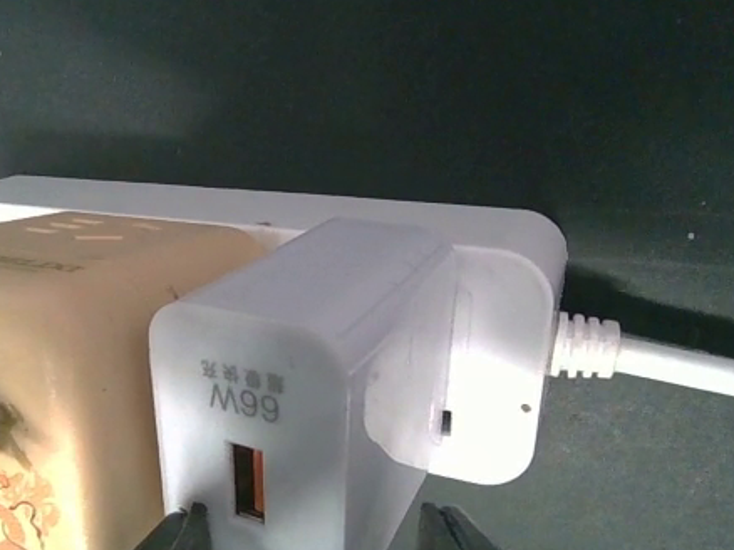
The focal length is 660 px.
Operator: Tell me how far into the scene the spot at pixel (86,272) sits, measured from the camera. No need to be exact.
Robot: approx. 3 in
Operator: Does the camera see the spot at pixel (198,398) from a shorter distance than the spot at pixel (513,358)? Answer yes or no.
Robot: yes
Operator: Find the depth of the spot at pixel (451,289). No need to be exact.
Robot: approx. 4 in
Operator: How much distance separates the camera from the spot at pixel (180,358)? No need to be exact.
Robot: approx. 3 in
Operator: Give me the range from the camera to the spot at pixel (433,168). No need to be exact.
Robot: approx. 6 in
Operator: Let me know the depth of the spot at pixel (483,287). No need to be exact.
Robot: approx. 4 in
